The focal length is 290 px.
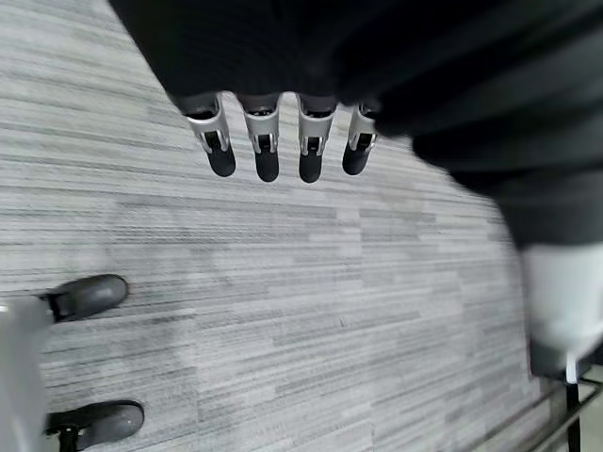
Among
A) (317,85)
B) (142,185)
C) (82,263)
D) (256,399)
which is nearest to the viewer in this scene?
(317,85)

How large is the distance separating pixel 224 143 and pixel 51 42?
705 millimetres

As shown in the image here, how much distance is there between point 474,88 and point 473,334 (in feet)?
4.161

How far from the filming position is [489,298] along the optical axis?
1207 mm

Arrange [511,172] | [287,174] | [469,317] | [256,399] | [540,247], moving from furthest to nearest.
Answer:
[469,317] → [287,174] → [256,399] → [540,247] → [511,172]

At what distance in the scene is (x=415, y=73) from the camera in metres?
0.079

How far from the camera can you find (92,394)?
550 mm

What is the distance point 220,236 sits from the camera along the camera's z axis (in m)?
0.681

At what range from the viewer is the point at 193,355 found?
634mm

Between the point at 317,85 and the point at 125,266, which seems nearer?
the point at 317,85

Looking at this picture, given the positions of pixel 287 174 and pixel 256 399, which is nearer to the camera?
pixel 256 399

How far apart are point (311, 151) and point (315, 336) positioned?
0.708 metres

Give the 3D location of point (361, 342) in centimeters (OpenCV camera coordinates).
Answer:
(15.9, 28.8, 86.4)

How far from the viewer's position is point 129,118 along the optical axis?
0.611 metres

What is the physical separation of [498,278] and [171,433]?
128.4cm

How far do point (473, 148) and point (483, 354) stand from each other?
131.3cm

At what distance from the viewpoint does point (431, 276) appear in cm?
103.9

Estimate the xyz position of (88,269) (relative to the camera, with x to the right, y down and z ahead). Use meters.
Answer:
(-0.408, 0.048, 0.556)

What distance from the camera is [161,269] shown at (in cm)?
61.8

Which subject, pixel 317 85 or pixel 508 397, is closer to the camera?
pixel 317 85

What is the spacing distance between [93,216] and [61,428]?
0.365 metres

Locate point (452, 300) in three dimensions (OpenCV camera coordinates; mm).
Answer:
(536, 209, 1088)

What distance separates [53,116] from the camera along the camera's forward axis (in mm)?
550
